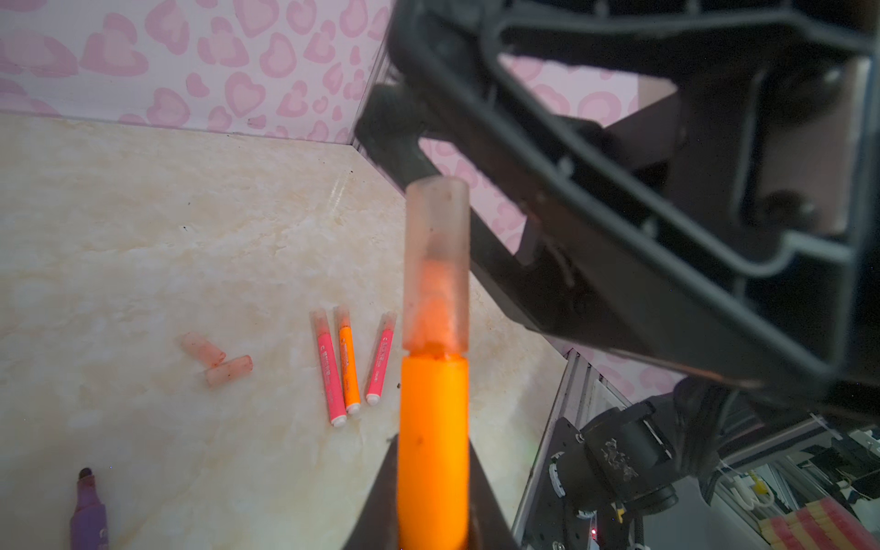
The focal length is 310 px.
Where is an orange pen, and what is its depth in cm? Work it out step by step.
Location: (340, 312)
Edges: (341, 305), (353, 414)
Size in pixels = sqrt((353 - 341)**2 + (414 - 305)**2) = 110 px
Real size ~ 13.8 cm
Distance = focal length * real size / size in pixels = 310 * 13.8 / 110 = 38.9 cm
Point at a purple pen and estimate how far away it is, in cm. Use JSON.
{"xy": [90, 516], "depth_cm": 18.9}
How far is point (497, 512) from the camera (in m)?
0.066
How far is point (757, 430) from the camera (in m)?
0.276
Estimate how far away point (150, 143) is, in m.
0.443
